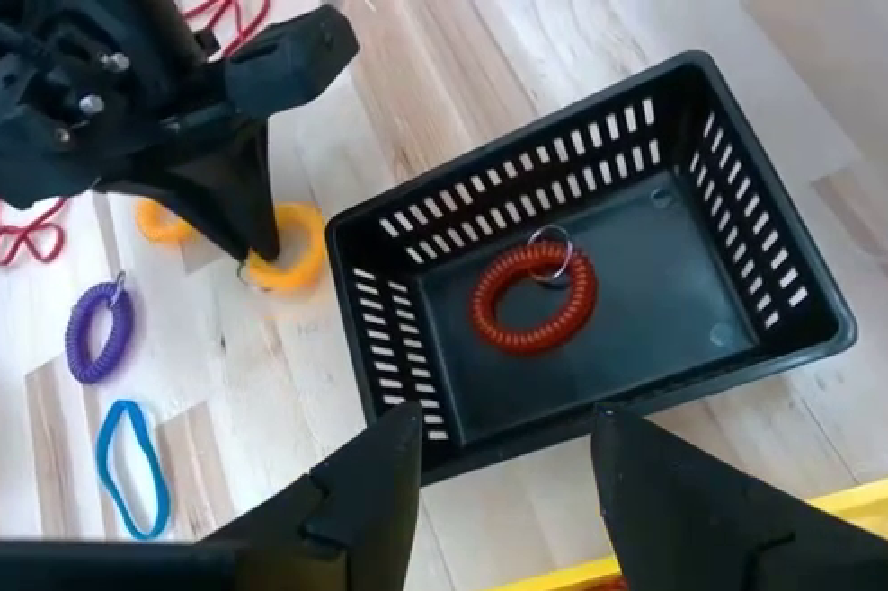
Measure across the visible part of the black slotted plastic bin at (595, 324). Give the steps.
Physical size ≈ 15.6 cm
Edges: (357, 389), (783, 192)
Apparent size = √((783 - 357)² + (389 - 192)²) = 469 px
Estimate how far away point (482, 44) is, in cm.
29.8
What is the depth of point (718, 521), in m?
0.064
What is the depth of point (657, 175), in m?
0.245
